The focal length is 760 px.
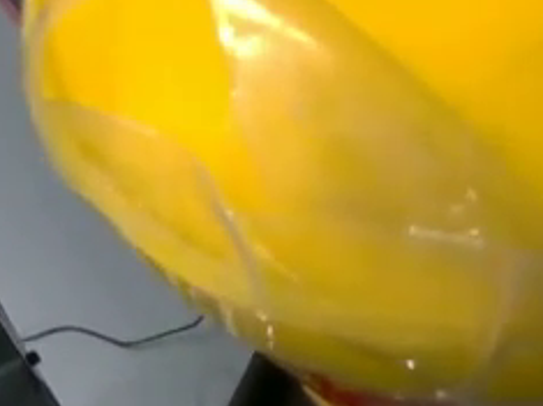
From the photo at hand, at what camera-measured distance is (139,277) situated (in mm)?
1440

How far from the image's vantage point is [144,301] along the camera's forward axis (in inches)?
55.39

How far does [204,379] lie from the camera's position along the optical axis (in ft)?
4.259

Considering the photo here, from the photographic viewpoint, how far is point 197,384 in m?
1.297

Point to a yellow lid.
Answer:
(491, 116)

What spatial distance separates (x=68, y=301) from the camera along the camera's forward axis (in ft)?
4.782
